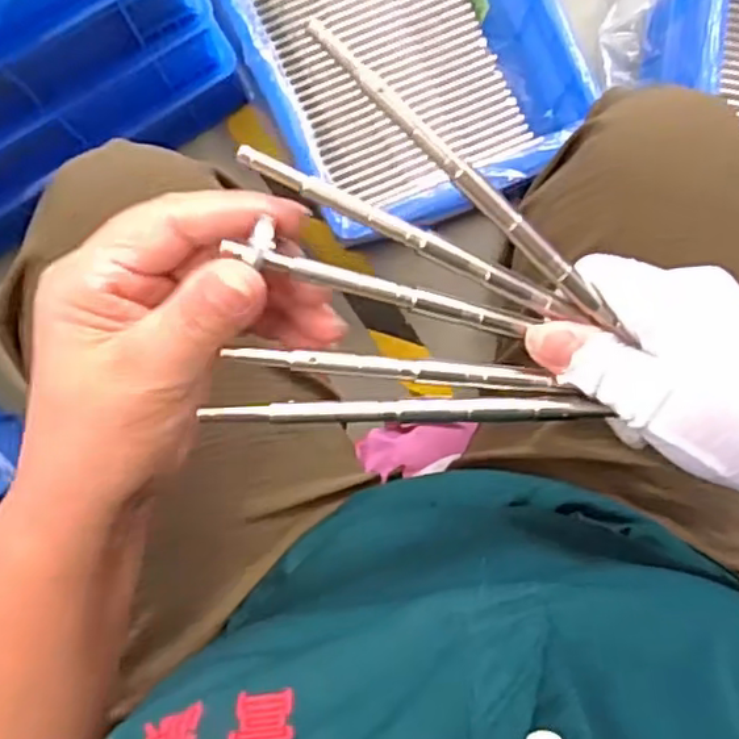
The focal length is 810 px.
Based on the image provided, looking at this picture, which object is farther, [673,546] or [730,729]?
[673,546]

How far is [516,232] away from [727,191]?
0.635ft

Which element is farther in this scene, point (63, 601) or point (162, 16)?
point (162, 16)

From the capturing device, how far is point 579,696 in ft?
0.733

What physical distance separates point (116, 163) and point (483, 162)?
0.449m

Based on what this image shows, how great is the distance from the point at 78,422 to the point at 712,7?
66.6 centimetres

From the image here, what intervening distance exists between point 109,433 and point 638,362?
0.606 ft

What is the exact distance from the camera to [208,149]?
2.815 ft

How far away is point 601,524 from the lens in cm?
41.1

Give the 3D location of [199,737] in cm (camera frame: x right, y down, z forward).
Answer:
(-4.6, 10.2, 23.6)

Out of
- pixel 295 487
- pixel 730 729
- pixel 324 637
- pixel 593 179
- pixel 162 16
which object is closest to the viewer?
pixel 730 729

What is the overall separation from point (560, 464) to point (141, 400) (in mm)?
280

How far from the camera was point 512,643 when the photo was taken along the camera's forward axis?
0.242 metres

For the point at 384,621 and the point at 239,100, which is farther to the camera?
the point at 239,100

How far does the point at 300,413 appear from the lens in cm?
29.0

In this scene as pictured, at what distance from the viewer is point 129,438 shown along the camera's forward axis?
0.279 meters

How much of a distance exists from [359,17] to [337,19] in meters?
0.023

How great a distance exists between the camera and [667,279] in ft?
0.973

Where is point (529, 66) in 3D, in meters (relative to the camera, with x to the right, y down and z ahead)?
(0.179, -0.338, 0.870)

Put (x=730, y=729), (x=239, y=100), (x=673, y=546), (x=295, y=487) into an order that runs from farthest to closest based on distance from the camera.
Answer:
1. (x=239, y=100)
2. (x=295, y=487)
3. (x=673, y=546)
4. (x=730, y=729)

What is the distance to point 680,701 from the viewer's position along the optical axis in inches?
8.70

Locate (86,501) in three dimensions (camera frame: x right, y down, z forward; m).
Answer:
(-0.094, 0.044, 0.285)

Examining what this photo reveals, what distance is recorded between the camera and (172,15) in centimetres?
65.8
